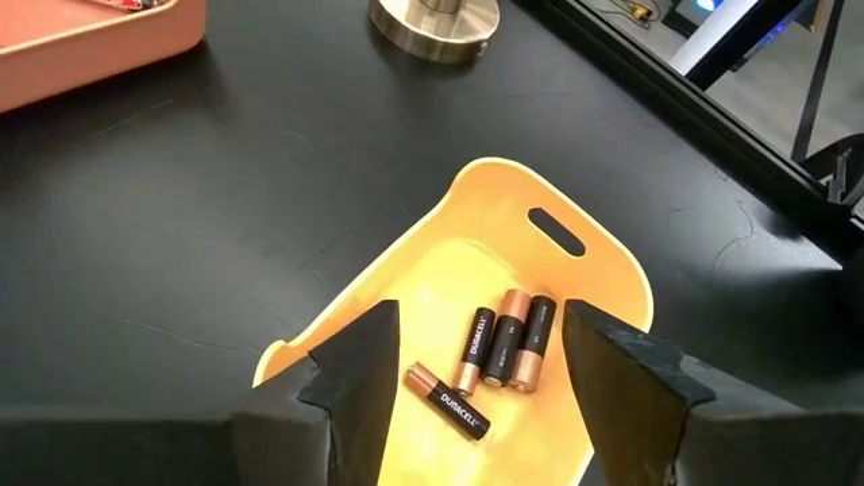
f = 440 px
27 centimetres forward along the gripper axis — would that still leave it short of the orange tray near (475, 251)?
No
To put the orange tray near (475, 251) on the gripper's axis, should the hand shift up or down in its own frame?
Down
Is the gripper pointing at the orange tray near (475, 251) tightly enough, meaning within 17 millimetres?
No
